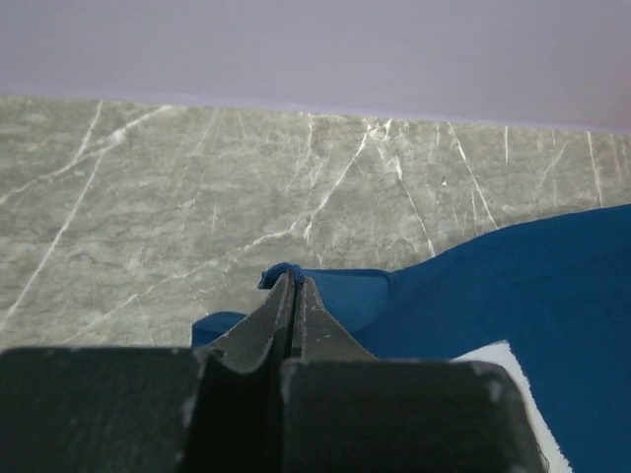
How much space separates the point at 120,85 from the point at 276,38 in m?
0.172

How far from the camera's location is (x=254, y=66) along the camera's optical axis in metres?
0.402

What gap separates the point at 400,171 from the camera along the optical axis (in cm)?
46.0

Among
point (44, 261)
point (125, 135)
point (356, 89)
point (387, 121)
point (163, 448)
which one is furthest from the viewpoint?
point (387, 121)

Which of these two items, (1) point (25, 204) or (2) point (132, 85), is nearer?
(1) point (25, 204)

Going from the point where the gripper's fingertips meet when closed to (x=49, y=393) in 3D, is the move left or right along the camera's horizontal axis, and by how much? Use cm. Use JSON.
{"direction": "left", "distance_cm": 1.6}

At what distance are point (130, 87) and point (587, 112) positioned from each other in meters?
0.602

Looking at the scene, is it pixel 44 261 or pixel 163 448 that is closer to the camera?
pixel 163 448

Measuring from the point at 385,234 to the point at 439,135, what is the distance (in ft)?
0.556

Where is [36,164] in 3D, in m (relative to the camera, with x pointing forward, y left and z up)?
(0.362, 0.263, 0.071)

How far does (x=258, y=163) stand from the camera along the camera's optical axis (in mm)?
419

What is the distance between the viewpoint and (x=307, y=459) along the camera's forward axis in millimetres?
28

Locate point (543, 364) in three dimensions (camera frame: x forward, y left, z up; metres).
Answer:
(0.408, -0.245, -0.134)

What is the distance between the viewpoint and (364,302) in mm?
370

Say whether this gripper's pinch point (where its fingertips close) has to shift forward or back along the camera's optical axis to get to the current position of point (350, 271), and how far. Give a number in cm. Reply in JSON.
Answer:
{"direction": "forward", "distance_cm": 24.5}

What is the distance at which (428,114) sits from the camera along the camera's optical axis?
1.657 ft

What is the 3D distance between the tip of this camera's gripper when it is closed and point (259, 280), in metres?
0.228

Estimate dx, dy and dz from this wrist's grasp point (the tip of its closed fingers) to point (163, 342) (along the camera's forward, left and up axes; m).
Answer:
(0.182, 0.124, -0.072)

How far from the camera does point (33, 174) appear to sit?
35.7 cm

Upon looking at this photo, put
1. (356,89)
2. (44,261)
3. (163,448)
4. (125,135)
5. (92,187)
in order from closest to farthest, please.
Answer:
(163,448)
(44,261)
(92,187)
(125,135)
(356,89)

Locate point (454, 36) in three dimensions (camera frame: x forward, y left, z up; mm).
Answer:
(396, -145, 209)

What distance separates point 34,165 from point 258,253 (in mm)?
228

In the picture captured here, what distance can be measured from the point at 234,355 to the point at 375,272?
33.3 cm

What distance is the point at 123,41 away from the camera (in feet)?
1.169

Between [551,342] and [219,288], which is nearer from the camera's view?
[219,288]

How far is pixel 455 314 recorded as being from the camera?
0.401 meters

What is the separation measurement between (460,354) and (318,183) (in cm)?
23.1
